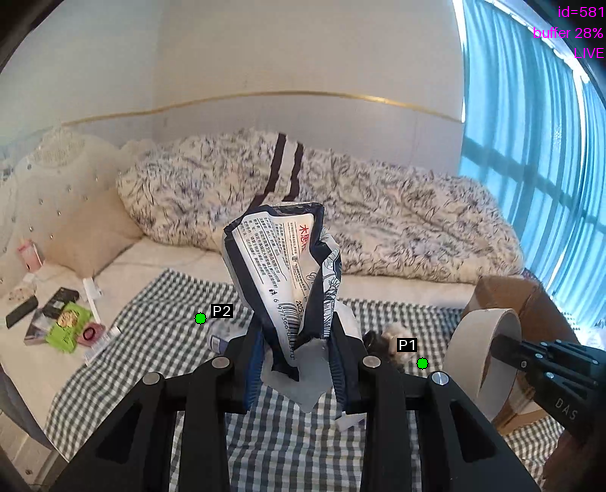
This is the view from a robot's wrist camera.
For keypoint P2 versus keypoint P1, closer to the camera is keypoint P1.
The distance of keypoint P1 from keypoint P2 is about 17.9 inches.
